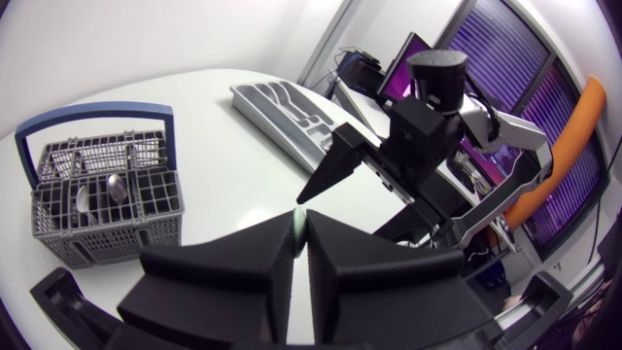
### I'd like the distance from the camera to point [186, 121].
49.2 cm

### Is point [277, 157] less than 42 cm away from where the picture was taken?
no

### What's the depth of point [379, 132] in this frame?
105.3 cm

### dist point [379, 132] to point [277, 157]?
68.5 cm

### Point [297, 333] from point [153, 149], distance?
35.1 cm

